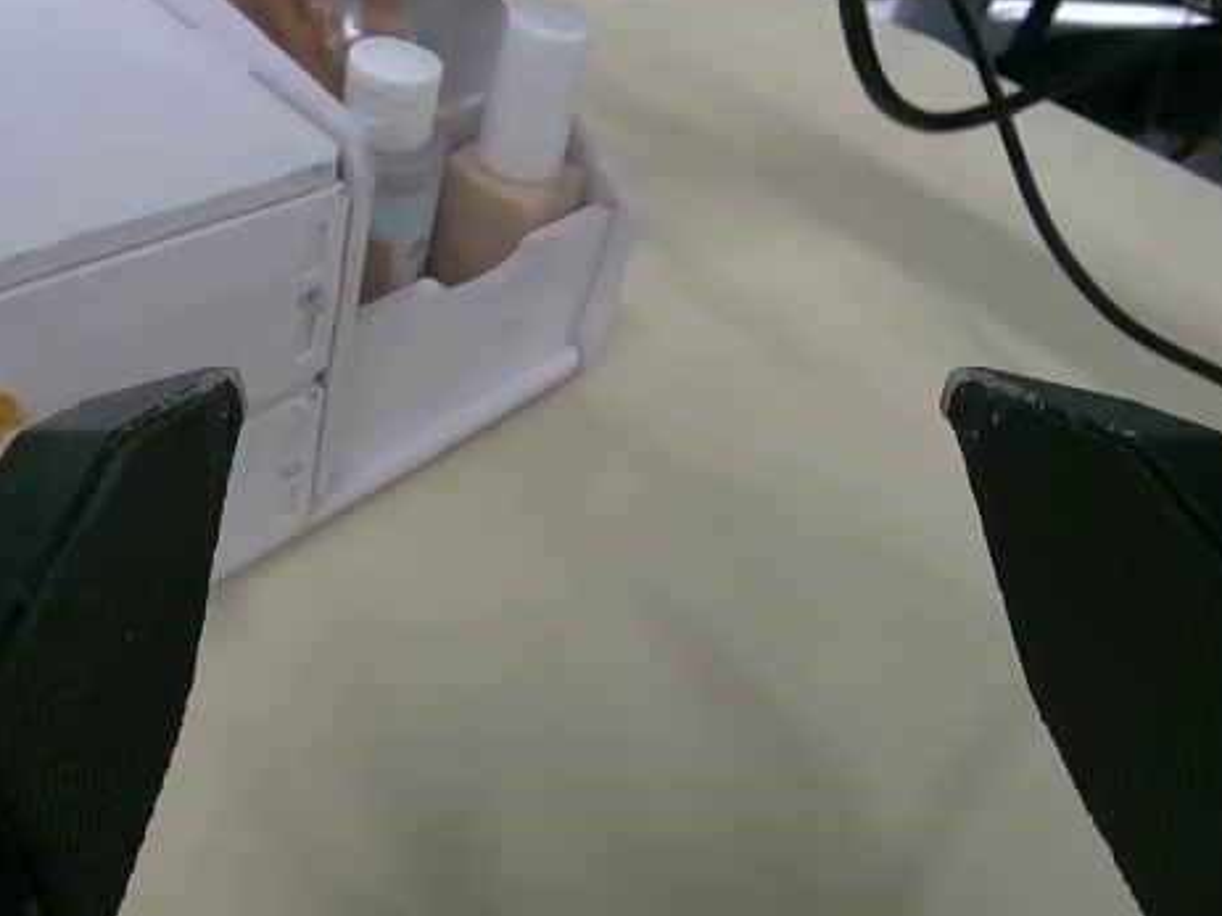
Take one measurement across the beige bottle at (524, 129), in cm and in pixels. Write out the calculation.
True size ≈ 7.1 cm
Opposite edges: (501, 264), (547, 4)
Apparent size = √((547 − 501)² + (264 − 4)²) = 264 px
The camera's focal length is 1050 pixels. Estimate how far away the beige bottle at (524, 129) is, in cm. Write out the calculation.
Distance from the camera = focal length × true size ÷ apparent size = 1050 × 7.1 ÷ 264 = 28.2 cm
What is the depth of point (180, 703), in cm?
8.3
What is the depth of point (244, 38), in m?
0.217
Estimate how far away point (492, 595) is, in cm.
26.8
